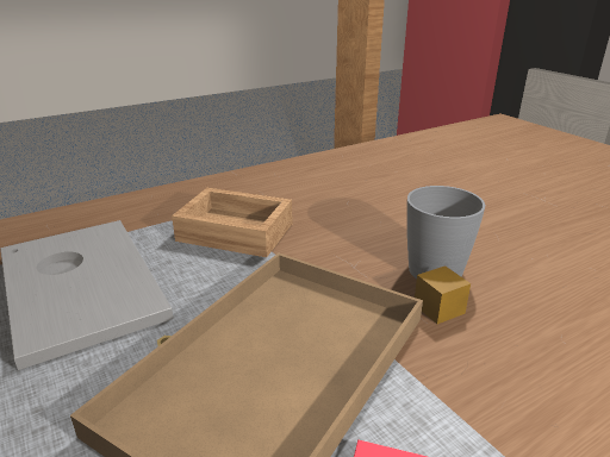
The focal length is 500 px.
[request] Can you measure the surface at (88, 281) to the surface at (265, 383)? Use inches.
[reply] ~7.8 inches
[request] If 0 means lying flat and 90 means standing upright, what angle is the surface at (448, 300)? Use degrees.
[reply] ~90 degrees
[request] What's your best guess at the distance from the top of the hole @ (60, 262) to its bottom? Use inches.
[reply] ~0.4 inches
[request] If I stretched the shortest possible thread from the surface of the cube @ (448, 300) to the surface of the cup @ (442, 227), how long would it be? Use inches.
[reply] ~0.4 inches
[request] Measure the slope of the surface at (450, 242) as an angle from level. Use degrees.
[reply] ~84 degrees
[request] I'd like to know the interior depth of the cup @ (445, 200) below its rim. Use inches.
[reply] ~2.8 inches
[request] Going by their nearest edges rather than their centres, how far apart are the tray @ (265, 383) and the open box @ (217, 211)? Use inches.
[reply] ~1.1 inches
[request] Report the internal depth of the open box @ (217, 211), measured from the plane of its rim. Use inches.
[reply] ~0.8 inches
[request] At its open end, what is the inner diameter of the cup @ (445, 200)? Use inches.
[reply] ~2.5 inches
